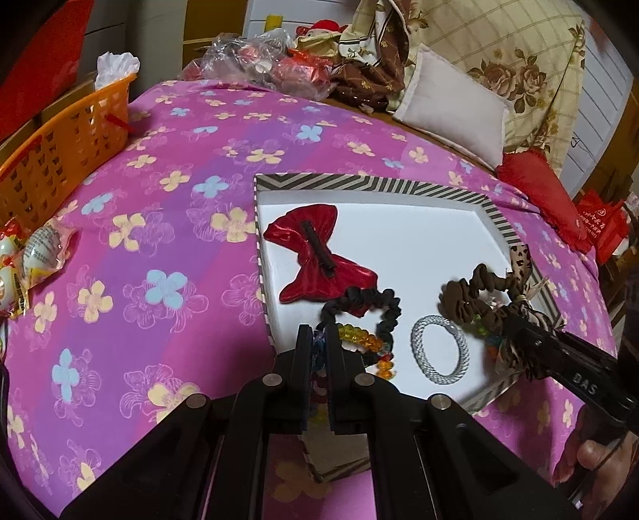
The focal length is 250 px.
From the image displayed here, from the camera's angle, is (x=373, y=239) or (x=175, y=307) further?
(x=373, y=239)

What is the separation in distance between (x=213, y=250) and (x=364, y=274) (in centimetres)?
12.6

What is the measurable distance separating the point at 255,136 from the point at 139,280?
26.4 centimetres

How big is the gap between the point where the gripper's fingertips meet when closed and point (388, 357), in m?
0.058

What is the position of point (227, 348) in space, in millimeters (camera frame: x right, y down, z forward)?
(-62, 53, 150)

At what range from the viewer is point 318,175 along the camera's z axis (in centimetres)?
21.8

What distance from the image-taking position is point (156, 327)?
0.474 feet

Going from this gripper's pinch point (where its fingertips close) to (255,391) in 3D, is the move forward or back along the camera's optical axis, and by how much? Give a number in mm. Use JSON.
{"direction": "back", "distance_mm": 58}

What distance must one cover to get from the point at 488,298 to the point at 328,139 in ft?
1.042

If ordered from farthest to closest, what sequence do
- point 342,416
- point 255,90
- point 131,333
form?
1. point 255,90
2. point 131,333
3. point 342,416

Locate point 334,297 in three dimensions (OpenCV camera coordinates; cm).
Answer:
(1.0, 2.0, 16.7)

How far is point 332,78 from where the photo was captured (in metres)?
0.580

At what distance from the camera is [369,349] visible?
0.485 ft

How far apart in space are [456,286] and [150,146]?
431 mm

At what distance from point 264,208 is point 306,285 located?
10.0 centimetres

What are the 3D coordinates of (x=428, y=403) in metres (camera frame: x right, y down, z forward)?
(0.035, 0.044, 0.065)

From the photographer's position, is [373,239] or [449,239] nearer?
[373,239]

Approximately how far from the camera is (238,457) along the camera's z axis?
4.5 cm

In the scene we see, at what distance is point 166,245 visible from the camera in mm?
180

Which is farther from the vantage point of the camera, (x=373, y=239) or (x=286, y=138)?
(x=286, y=138)

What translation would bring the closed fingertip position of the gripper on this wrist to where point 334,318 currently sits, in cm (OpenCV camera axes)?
(1.0, -0.1, 3.3)

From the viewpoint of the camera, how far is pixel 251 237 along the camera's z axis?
207 mm

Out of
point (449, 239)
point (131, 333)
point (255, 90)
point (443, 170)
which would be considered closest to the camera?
point (131, 333)

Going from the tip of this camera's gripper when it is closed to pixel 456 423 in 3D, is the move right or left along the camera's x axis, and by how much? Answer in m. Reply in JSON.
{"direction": "right", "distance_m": 0.041}

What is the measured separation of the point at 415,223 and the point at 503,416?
0.752 feet

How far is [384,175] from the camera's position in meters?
0.320

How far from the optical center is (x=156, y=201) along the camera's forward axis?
0.212 m
